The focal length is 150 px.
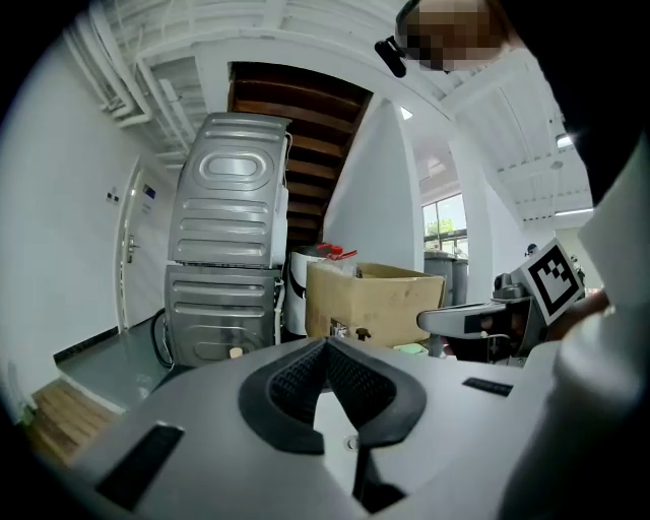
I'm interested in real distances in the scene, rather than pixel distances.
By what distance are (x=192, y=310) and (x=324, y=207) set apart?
189.8 centimetres

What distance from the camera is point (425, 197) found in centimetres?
400.0

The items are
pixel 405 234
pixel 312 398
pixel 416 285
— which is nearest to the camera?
pixel 312 398

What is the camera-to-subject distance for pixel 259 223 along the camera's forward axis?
0.63 metres

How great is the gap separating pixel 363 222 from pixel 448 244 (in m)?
4.32

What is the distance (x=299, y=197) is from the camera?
1927 mm

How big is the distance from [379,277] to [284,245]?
0.71m

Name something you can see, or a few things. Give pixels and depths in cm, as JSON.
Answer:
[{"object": "cardboard box", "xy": [370, 301], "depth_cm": 48.0}, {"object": "grey appliance", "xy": [224, 254], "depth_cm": 58.0}]

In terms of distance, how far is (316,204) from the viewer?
82.98 inches

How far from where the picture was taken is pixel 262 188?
2.079 ft

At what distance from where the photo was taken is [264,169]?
2.083 feet

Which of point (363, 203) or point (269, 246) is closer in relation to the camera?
point (269, 246)

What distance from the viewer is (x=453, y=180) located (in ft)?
10.36

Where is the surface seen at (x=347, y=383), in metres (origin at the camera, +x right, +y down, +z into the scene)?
(0.013, 0.070, 0.073)

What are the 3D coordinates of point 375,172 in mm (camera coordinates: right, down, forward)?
(454, -804, 1234)

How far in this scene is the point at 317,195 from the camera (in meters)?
1.89

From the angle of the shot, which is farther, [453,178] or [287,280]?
[453,178]

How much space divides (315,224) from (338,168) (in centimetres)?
95.5
